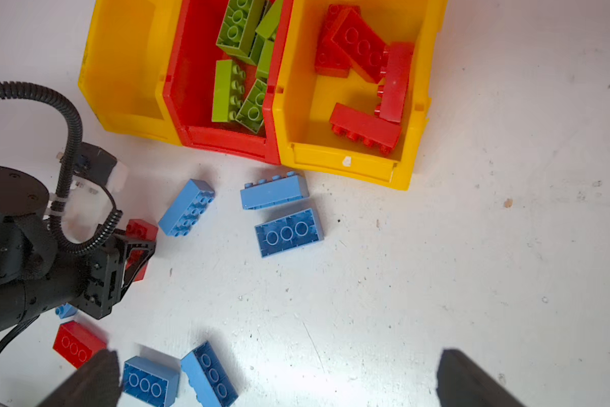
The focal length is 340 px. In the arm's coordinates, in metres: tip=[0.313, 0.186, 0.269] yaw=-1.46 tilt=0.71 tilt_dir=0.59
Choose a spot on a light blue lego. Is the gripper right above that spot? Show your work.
Light blue lego: pixel (284, 189)
Spot straight below the gripper: (369, 269)
Gap right in the picture ~ -0.073 m
Gap up in the picture ~ 0.073 m
Picture right, in the arm's axes = (cos(yaw), sin(yaw)) = (cos(-1.46), sin(-1.46)) = (0.111, -0.994)
Picture up, in the arm's axes = (-sin(yaw), cos(yaw)) = (0.994, 0.111)
Move = gap right * picture right + gap up * picture up = -0.073 * (0.111, -0.994) + 0.073 * (0.994, 0.111) = (0.064, 0.081) m
New position = tip + move = (0.313, 0.186) + (0.064, 0.081) = (0.377, 0.267) m
Distance to move = sqrt(0.064**2 + 0.081**2) = 0.103 m
Lined up (within 0.02 m)? 0.103 >= 0.02, so no
